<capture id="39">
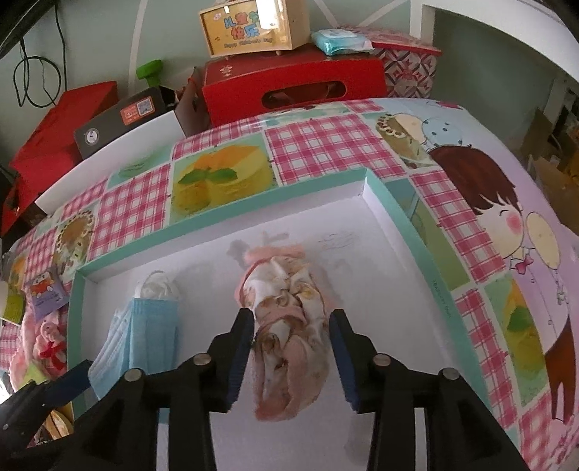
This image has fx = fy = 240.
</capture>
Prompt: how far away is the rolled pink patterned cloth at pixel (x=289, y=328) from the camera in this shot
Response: 0.113m.

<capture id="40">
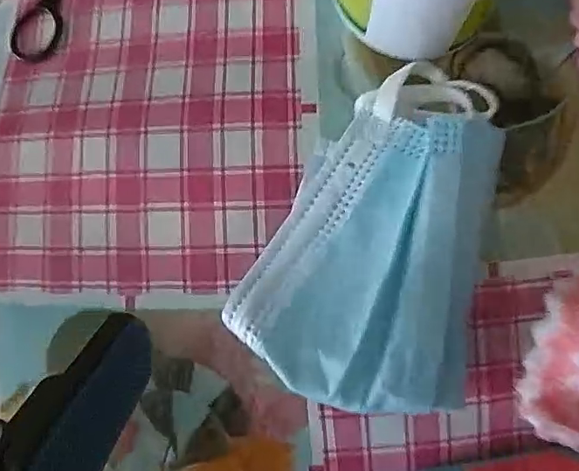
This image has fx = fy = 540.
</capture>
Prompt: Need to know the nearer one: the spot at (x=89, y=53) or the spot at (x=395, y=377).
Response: The spot at (x=395, y=377) is in front.

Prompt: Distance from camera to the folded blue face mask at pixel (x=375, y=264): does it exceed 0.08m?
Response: yes

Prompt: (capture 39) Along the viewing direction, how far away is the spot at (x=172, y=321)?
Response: 0.144m or so.

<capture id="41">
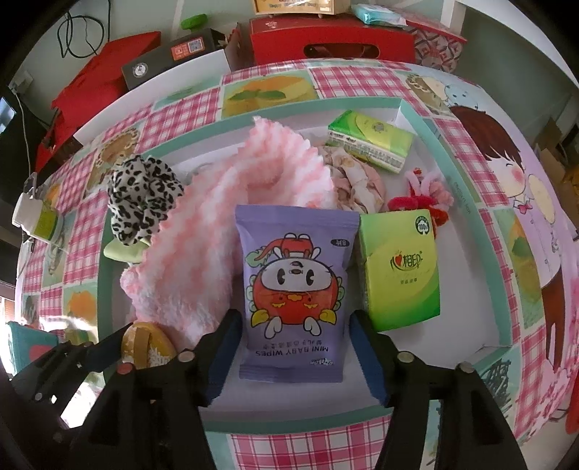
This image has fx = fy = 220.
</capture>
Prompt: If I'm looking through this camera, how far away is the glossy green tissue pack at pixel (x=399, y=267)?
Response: 0.106m or so.

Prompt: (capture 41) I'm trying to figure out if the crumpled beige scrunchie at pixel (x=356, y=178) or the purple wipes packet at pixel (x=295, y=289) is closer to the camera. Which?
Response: The purple wipes packet.

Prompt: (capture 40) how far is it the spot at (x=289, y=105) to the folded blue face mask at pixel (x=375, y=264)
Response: Just about 0.068m.

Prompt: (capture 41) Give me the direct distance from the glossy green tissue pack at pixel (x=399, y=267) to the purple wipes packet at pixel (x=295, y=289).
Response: It's about 0.055m.

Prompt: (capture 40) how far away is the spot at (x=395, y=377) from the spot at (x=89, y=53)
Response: About 0.159m.

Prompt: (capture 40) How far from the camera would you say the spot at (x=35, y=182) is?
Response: Roughly 0.182m from the viewpoint.

